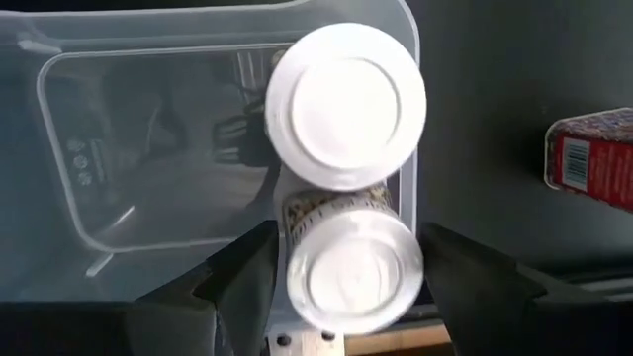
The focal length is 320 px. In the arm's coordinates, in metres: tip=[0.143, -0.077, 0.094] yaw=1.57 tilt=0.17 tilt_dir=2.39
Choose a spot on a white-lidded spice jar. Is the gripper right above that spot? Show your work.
White-lidded spice jar: pixel (346, 272)
Going straight down, the gripper lands at: (352, 233)
Error right in the picture ≈ -0.005 m
Error up in the picture ≈ -0.006 m
Picture right, in the arm's axes = (cos(yaw), sin(yaw)) = (cos(1.57), sin(1.57)) = (0.001, 1.000)
Picture up, in the arm's axes = (-sin(yaw), cos(yaw)) = (-1.000, 0.001)
Move = error right × picture right + error up × picture up = -0.005 × (0.001, 1.000) + (-0.006) × (-1.000, 0.001) = (0.006, -0.005) m
New position = tip + move = (0.143, -0.077) + (0.006, -0.005) = (0.149, -0.082) m
Distance to move = √(0.006² + (-0.005)²) = 0.008 m
Lined up (within 0.02 m)? 0.008 < 0.02, so yes
